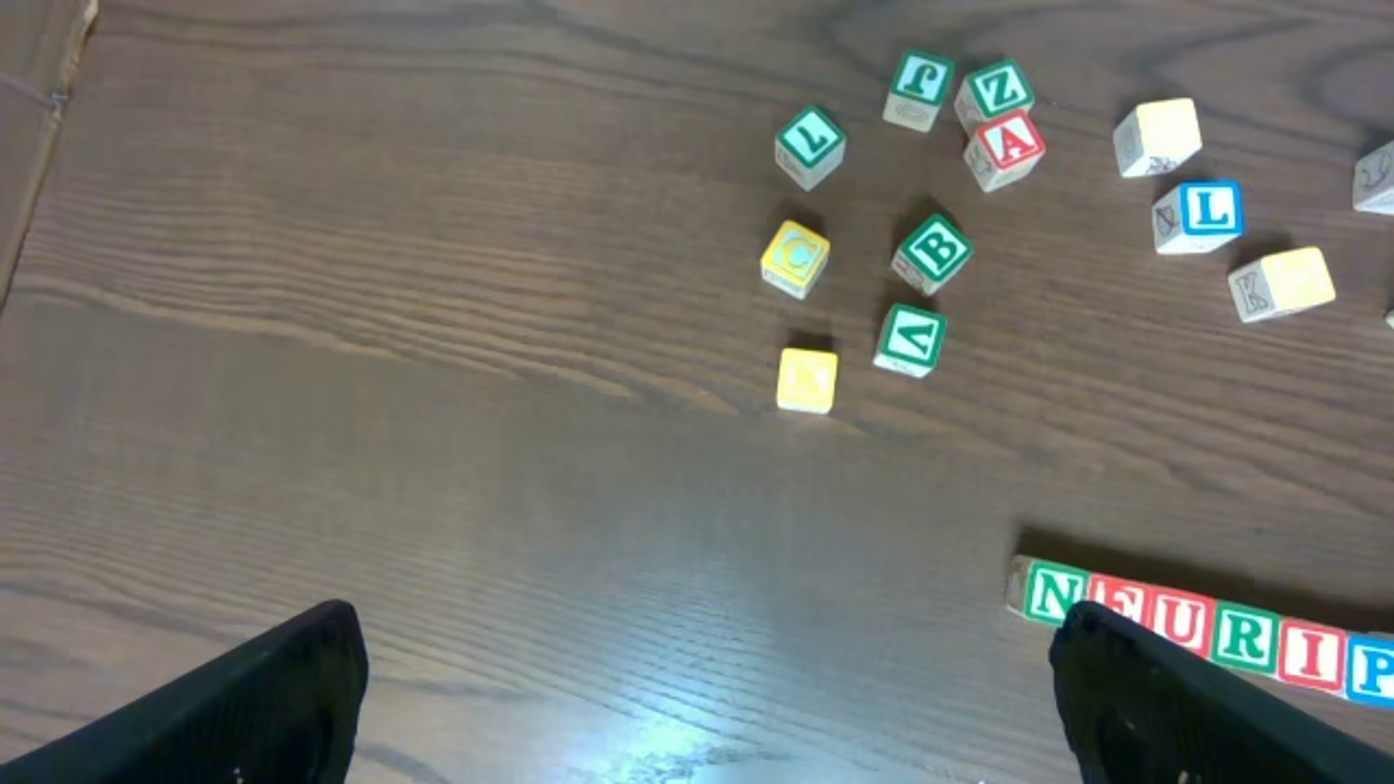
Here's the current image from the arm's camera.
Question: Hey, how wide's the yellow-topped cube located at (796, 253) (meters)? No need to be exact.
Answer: 0.03 m

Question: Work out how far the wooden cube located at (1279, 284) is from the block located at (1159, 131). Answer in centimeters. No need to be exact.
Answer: 10 cm

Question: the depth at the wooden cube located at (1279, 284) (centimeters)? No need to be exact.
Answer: 37 cm

